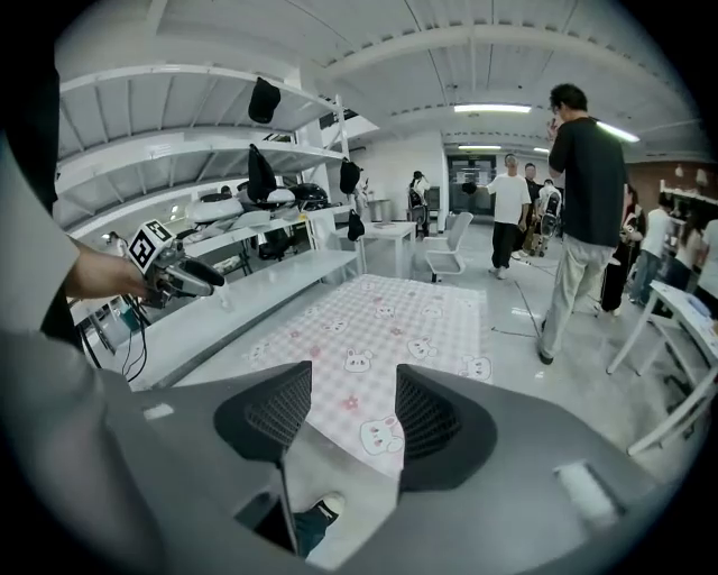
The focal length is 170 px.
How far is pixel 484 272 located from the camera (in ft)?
6.97

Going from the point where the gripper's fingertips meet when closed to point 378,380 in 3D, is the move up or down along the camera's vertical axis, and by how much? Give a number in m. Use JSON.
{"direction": "down", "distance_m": 0.189}

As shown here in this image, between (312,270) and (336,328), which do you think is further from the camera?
(312,270)

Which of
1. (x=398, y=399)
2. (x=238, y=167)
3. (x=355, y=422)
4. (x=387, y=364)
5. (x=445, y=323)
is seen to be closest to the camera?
(x=398, y=399)

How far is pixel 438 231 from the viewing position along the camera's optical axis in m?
4.27

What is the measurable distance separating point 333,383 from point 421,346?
26.8 centimetres

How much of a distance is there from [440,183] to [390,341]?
188.63 inches

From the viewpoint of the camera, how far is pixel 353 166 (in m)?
1.15

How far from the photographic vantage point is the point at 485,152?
3739 mm

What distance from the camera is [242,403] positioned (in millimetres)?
49

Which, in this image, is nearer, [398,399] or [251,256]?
[398,399]

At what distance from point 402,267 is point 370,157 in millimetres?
4091

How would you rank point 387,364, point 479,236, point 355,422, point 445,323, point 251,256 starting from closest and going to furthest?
point 355,422 < point 387,364 < point 445,323 < point 251,256 < point 479,236

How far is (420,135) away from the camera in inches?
132.84

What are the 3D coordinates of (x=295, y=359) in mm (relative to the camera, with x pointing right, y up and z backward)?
(-184, -233, -475)

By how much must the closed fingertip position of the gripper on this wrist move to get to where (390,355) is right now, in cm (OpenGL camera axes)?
(10.6, -15.1, -34.8)

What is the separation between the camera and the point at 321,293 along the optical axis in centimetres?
176.1

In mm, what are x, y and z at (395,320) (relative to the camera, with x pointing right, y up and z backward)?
(139, -132, -583)

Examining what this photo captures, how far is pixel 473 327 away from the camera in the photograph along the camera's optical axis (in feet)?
1.59

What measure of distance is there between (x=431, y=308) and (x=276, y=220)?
33.09 inches

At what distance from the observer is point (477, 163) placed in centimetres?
399.8

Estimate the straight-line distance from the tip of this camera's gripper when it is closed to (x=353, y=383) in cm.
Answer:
34.6

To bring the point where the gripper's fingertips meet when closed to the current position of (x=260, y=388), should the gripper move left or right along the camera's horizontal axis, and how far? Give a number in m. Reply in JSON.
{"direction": "left", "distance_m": 0.035}

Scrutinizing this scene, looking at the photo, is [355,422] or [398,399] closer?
[398,399]

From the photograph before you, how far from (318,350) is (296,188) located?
1.22 m

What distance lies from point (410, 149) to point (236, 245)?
15.127ft

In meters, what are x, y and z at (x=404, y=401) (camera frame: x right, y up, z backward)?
(0.027, -0.067, -0.083)
